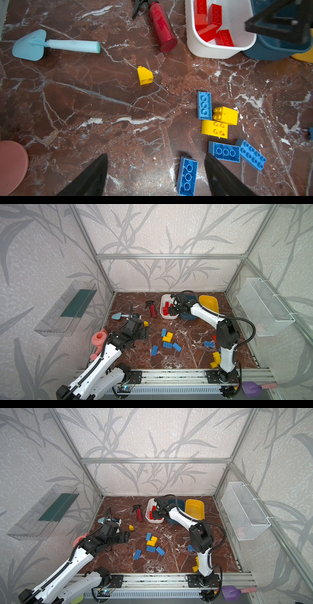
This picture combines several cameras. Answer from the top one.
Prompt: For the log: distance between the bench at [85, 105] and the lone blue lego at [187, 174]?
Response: 26.9 centimeters.

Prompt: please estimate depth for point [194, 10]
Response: 32.6 centimeters.

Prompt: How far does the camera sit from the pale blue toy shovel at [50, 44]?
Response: 24.6 centimeters.

